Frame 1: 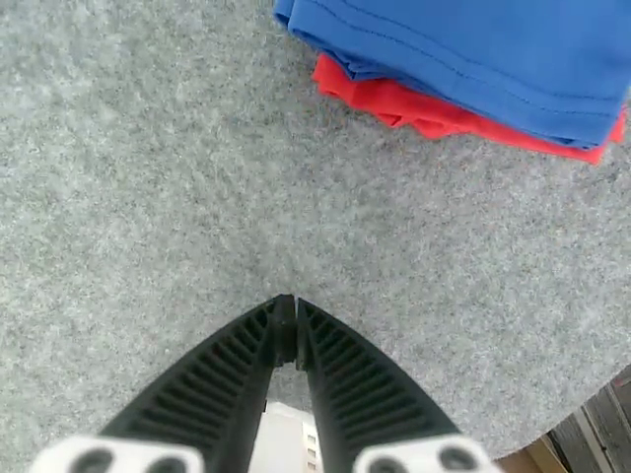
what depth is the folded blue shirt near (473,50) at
~18.5 centimeters
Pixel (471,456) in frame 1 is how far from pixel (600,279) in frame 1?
~21.3 centimeters
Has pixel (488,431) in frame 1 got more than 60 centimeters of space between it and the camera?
no
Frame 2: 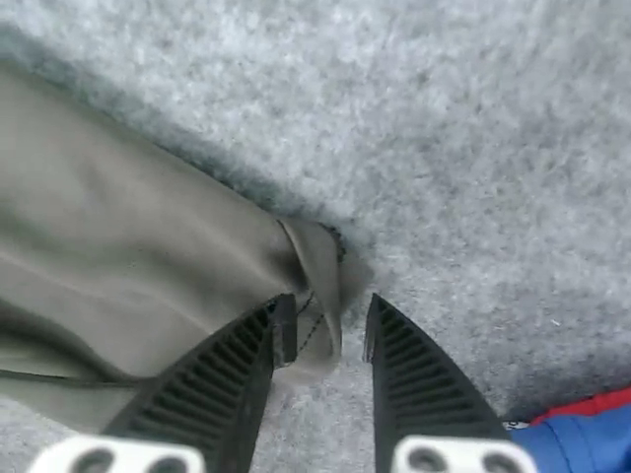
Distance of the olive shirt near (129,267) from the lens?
~14.0 centimeters
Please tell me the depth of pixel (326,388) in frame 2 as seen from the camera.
~17.5 centimeters
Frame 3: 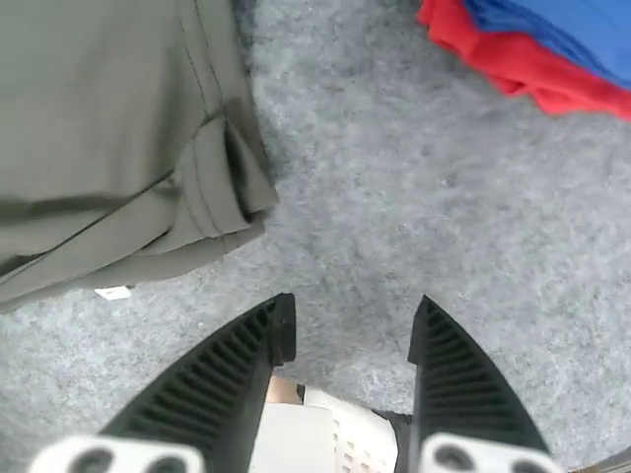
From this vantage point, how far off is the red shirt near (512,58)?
~15.7 centimeters
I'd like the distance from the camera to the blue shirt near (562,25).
~13.3 centimeters
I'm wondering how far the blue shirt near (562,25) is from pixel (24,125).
~20.8 centimeters
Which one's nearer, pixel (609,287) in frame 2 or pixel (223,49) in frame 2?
pixel (223,49) in frame 2
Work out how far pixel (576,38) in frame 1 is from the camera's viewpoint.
~18.4 centimeters
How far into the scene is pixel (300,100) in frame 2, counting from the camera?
~12.3 centimeters
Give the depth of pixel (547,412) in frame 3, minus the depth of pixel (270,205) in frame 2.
7.0 centimeters
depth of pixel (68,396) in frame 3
~24.4 centimeters
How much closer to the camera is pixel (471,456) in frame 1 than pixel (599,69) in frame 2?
4.0 centimeters
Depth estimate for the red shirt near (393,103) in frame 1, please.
~20.5 centimeters
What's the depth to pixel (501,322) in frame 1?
~23.7 centimeters
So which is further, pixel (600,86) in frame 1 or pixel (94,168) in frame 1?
pixel (94,168) in frame 1
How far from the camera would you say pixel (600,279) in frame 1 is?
~24.4 centimeters
